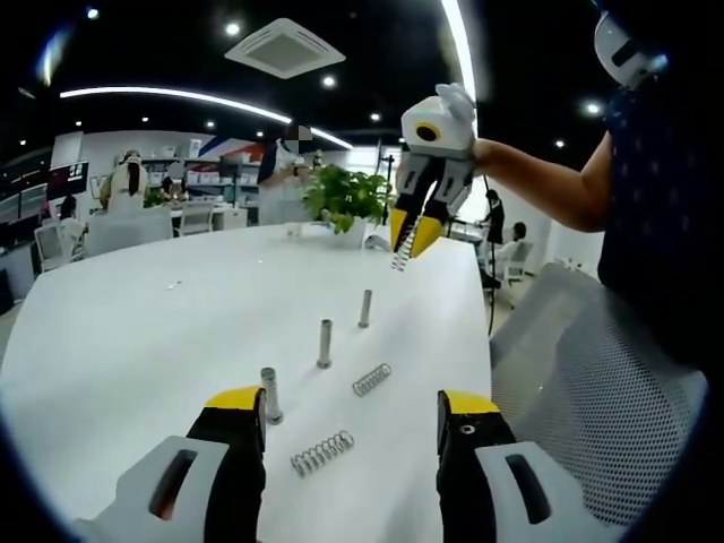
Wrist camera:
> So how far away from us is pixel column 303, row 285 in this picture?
1.6 feet
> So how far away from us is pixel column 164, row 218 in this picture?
3.1 feet
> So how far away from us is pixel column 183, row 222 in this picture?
7.5 feet
